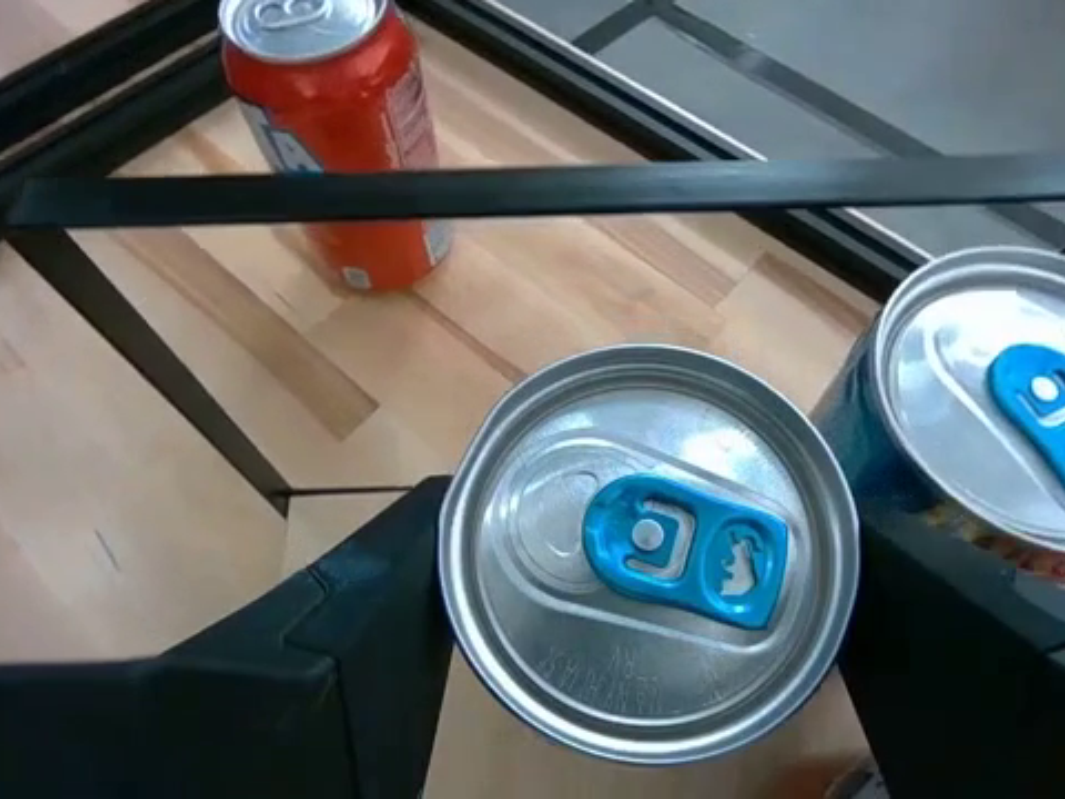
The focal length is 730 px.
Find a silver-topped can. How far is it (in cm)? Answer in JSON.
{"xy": [646, 544], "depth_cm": 8.8}
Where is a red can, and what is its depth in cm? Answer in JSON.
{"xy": [316, 54], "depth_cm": 22.9}
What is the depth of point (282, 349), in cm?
31.7
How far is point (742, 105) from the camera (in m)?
1.62
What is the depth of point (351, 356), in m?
0.32
